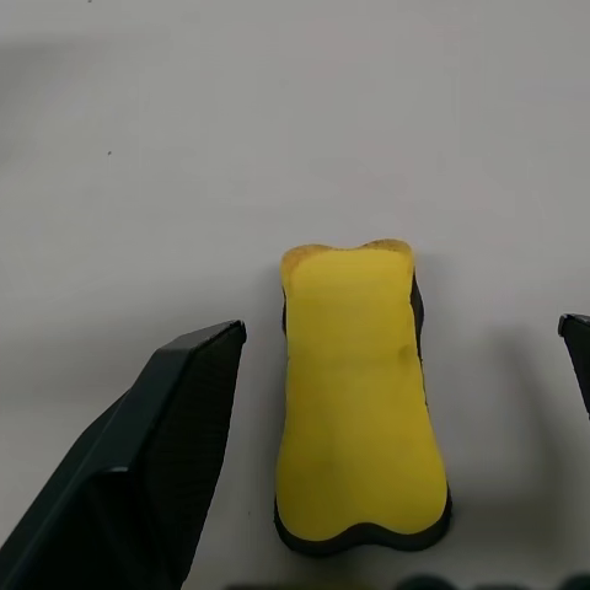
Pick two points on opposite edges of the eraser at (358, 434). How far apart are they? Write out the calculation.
Actual size ≈ 6.7 cm
Edges: (350, 249), (364, 543)
Apparent size = √((364 - 350)² + (543 - 249)²) = 294 px
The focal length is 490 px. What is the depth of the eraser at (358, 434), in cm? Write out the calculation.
Distance = focal length · actual size / apparent size = 490 · 6.7 / 294 = 11.2 cm
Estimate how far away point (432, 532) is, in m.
0.096
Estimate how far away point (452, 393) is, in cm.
12.0
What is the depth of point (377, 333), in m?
0.111
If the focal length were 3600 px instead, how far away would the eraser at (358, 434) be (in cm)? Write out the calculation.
Distance = focal length · actual size / apparent size = 3600 · 6.7 / 294 = 82.0 cm
